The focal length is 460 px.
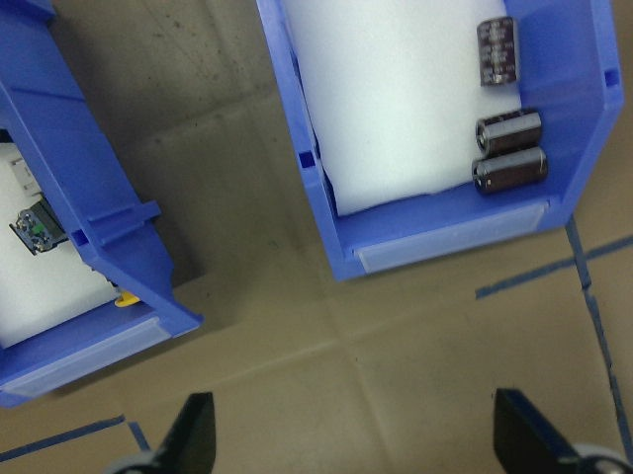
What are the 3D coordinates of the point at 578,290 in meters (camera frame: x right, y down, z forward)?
(0.248, 0.053, 0.440)

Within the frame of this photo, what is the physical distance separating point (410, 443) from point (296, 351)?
157 millimetres

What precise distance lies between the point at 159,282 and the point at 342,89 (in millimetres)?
220

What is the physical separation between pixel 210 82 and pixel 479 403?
40.6 cm

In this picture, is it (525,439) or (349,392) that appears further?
(349,392)

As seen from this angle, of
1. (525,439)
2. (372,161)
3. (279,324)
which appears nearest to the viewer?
(525,439)

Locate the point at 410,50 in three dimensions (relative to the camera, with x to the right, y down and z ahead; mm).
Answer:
(74, -152, 373)

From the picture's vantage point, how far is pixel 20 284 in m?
0.428

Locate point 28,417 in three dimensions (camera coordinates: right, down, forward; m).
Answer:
(-0.304, 0.189, 0.473)

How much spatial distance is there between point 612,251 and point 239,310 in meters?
0.360

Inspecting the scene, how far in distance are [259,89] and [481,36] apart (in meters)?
0.187

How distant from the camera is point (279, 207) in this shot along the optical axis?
426 mm

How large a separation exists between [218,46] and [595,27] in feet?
0.940

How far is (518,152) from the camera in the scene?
36.7cm

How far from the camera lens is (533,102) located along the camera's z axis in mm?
364

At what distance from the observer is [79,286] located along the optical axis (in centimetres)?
42.6

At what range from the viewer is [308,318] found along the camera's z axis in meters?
0.448

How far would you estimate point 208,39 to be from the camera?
39.6 centimetres

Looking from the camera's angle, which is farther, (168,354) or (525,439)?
(168,354)

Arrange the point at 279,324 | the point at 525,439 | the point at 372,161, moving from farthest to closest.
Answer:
the point at 279,324
the point at 372,161
the point at 525,439

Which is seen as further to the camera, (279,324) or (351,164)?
(279,324)

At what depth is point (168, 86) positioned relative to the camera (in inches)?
15.92

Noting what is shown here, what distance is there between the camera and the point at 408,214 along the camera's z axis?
0.381 meters
